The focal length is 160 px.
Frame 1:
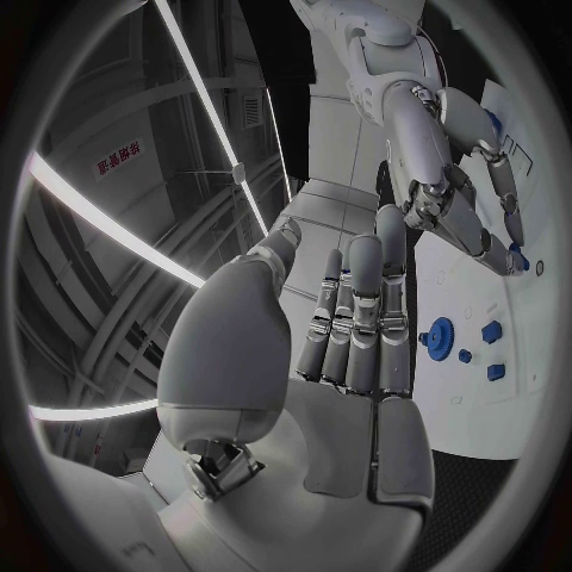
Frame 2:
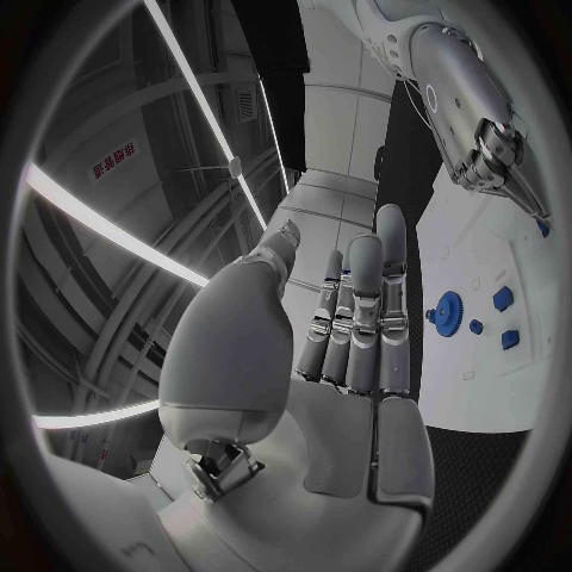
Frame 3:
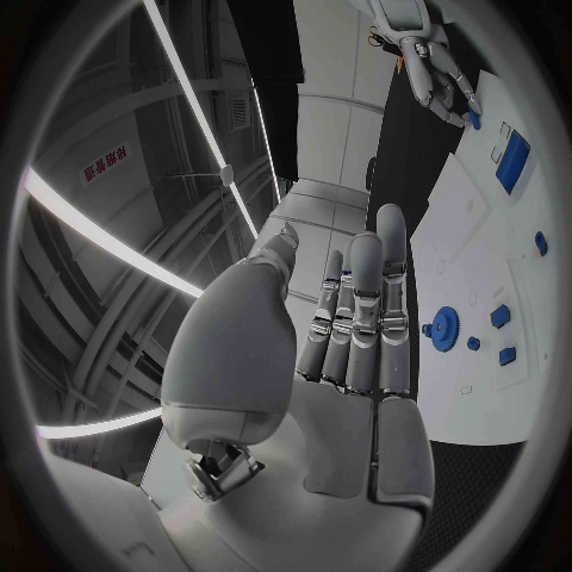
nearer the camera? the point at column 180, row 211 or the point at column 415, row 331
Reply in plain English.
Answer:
Pretty sure it's the point at column 415, row 331.
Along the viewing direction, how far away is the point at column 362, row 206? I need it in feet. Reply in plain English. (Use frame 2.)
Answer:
It's 6.4 ft away.
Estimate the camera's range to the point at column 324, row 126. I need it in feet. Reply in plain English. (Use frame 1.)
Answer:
I'd estimate 5.0 ft.
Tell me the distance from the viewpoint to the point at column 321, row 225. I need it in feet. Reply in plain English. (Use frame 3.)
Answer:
It's 6.4 ft away.
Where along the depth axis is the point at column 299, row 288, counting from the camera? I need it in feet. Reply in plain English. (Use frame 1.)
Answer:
Around 5.1 ft.
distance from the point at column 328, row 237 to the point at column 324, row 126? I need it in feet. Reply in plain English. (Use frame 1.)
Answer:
Around 3.5 ft, point to point.
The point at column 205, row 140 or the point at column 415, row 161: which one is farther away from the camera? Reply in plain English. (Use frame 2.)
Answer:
That's the point at column 205, row 140.
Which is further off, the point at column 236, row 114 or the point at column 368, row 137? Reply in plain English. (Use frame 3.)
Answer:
It's the point at column 236, row 114.
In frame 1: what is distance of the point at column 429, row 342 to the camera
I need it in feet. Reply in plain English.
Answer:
Roughly 0.7 ft from the viewpoint.
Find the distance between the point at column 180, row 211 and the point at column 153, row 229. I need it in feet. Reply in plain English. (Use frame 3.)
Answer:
Estimated: 1.9 ft.
